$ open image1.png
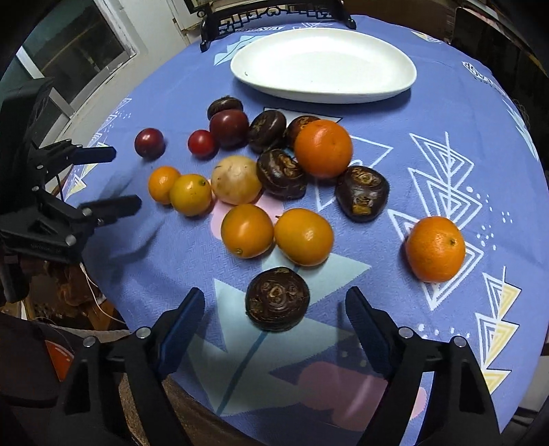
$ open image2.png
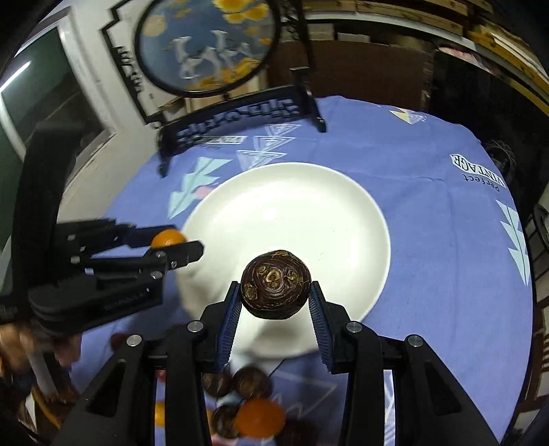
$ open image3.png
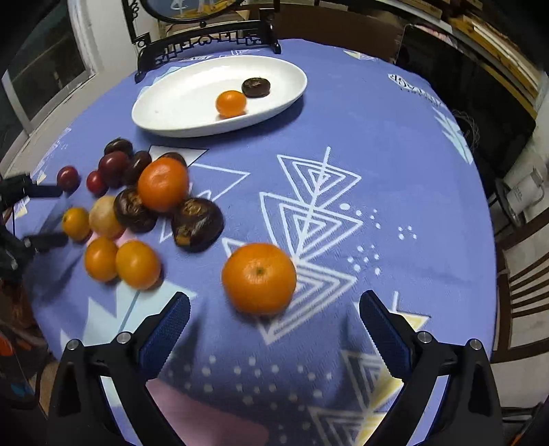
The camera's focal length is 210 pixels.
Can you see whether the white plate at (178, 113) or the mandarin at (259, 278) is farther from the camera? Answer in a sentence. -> Of the white plate at (178, 113) and the mandarin at (259, 278), the more remote from the camera is the white plate.
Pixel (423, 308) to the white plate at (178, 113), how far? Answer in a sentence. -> A string stretched from pixel (423, 308) to the white plate at (178, 113) would measure 364 mm.
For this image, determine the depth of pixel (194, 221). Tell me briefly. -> Pixel (194, 221) lies at roughly 147 mm from the camera.
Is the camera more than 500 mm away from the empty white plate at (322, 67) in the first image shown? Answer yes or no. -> no
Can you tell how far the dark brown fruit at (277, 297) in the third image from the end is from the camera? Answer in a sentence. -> The estimated depth of the dark brown fruit at (277, 297) in the third image from the end from the camera is 120 mm.
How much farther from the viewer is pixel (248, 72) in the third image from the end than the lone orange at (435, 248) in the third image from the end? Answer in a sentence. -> The distance from the camera to pixel (248, 72) in the third image from the end exceeds that to the lone orange at (435, 248) in the third image from the end by 127 mm.
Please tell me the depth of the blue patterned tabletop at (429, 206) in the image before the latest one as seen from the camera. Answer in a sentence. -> The distance between the lens and the blue patterned tabletop at (429, 206) in the image before the latest one is 250 mm.
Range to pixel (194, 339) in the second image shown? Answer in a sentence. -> Seen from the camera, pixel (194, 339) in the second image shown lies at a depth of 65 mm.
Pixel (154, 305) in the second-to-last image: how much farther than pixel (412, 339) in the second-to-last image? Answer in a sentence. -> Pixel (154, 305) in the second-to-last image is more remote from the camera than pixel (412, 339) in the second-to-last image by 37 mm.
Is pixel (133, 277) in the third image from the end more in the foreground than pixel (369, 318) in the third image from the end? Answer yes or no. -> no
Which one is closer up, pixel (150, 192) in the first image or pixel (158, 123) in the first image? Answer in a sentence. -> Of pixel (150, 192) in the first image and pixel (158, 123) in the first image, nearest the camera position is pixel (150, 192) in the first image.
